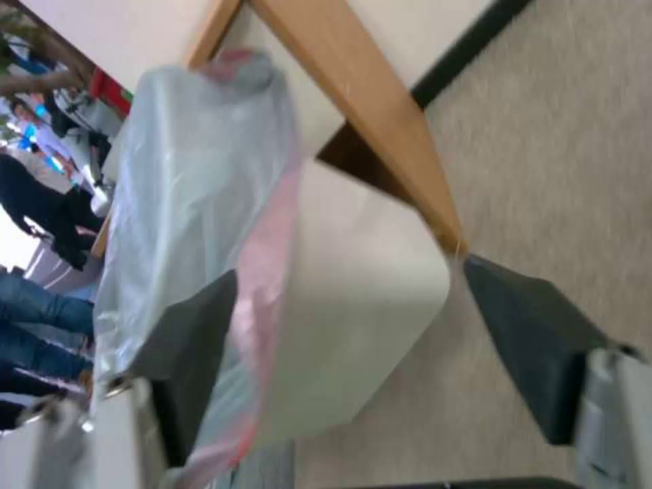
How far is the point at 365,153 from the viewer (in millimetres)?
752

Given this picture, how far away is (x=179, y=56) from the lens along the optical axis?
661mm

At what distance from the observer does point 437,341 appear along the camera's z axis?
0.535m
